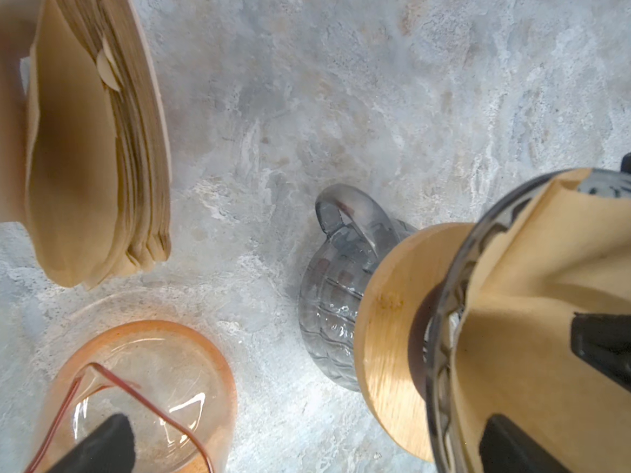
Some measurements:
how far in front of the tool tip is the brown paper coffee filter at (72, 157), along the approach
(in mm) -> 77 mm
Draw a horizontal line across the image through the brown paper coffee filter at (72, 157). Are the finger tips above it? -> no
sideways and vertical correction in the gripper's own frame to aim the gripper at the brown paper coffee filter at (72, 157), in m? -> 0.09 m to the left, then 0.05 m up
